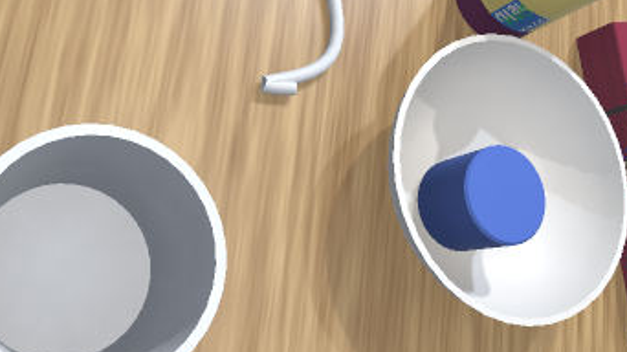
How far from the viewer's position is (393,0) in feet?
1.059

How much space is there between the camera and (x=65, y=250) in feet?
0.744

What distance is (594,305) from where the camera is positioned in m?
0.345

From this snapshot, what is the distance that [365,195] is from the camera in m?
0.295

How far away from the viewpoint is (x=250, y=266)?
0.264m

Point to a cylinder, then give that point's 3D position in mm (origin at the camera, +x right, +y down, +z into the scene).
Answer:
(483, 200), at (67, 10, 274)

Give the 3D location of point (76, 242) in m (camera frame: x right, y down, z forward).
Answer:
(-0.086, 0.024, 0.229)

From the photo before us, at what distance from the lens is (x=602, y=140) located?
32.7cm

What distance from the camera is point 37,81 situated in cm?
23.7

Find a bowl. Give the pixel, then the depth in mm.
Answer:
[565,153], 334 mm

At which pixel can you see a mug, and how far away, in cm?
(68, 263), 22.7 cm

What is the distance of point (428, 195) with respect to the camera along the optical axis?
0.292 m
